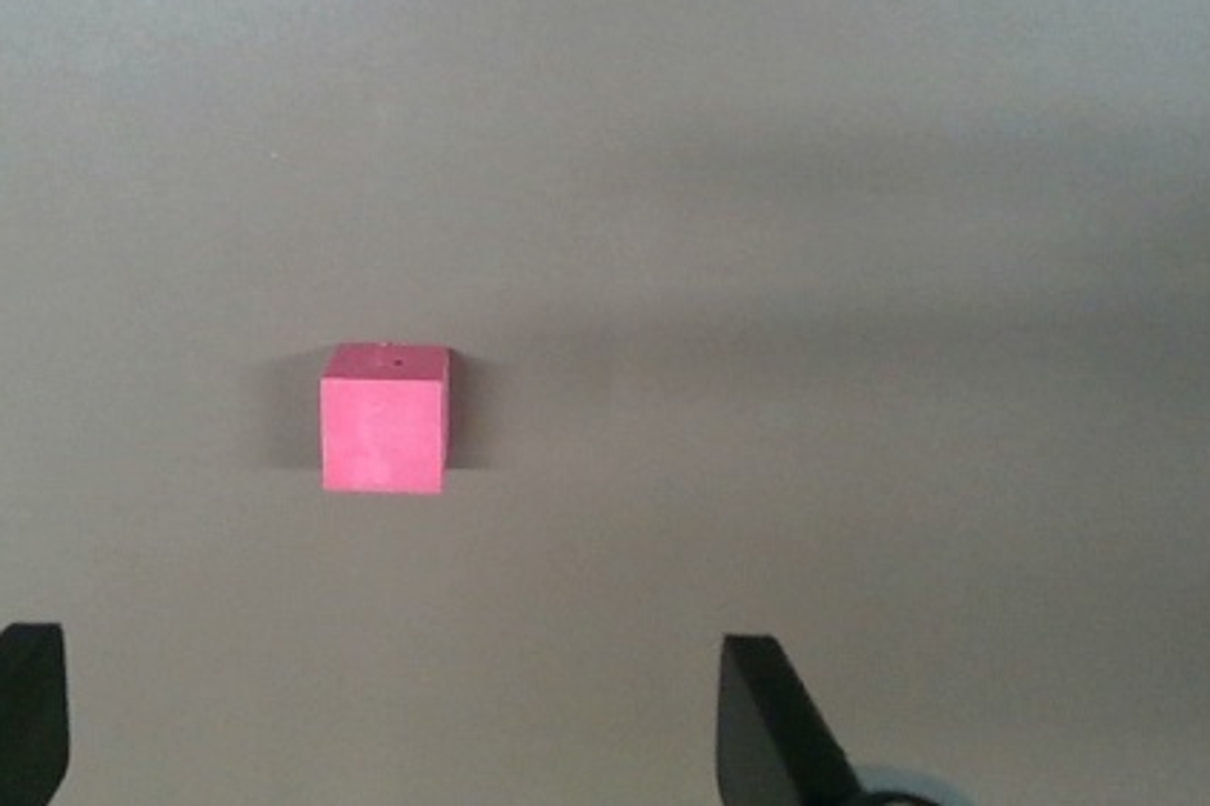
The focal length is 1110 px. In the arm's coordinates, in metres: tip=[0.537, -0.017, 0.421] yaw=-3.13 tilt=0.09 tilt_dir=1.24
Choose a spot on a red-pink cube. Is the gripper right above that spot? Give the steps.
Red-pink cube: at (381, 387)
Where the gripper would land: (469, 255)
Error right in the image ~ -0.042 m
Error up in the image ~ -0.056 m
Image right, in the arm's axes = (cos(yaw), sin(yaw)) = (cos(-3.13), sin(-3.13)) = (-1.000, -0.012)
Image up, in the arm's axes = (-sin(yaw), cos(yaw)) = (0.012, -1.000)
Move = error right * image right + error up * image up = -0.042 * (-1.000, -0.012) + (-0.056) * (0.012, -1.000) = (0.041, 0.057) m
New position = tip + move = (0.537, -0.017) + (0.041, 0.057) = (0.578, 0.040) m
Length of the move = sqrt(0.041**2 + 0.057**2) = 0.070 m
Lined up (within 0.02 m)? 0.070 >= 0.02, so no
